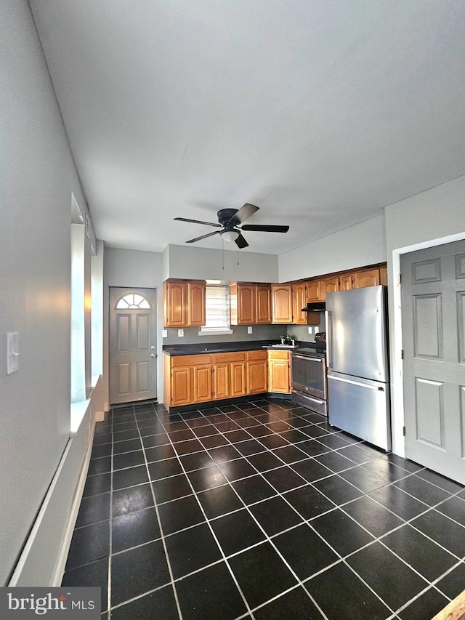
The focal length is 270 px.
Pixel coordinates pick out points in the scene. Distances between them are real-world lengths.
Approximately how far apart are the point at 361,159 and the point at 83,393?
3103 mm

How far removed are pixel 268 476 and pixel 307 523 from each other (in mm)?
603

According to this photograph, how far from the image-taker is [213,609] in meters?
1.36

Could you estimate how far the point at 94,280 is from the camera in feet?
13.6

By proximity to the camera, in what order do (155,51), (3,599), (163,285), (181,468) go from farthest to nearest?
(163,285) → (181,468) → (155,51) → (3,599)

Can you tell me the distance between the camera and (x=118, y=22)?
3.64 feet

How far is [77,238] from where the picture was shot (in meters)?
2.51

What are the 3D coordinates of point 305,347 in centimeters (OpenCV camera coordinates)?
(139, 72, 514)

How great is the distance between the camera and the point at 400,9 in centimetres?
107

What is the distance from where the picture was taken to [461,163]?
2.16 m

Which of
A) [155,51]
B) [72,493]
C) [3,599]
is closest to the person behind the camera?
[3,599]

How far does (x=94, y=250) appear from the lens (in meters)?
3.86

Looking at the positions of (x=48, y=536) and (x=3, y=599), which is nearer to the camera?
(x=3, y=599)

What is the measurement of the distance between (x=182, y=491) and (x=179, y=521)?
338mm

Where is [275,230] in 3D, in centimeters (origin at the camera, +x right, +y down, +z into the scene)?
(46, -85, 291)

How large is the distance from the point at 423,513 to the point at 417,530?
0.22 m

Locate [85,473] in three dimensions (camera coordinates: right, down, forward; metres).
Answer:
(-1.38, 1.53, 2.53)

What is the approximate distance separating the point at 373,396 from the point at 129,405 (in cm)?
378

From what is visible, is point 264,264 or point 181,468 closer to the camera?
point 181,468

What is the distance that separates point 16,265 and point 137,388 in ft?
13.8

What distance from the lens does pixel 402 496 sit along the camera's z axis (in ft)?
7.28

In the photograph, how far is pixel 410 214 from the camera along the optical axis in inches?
108

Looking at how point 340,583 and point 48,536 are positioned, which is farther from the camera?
point 340,583
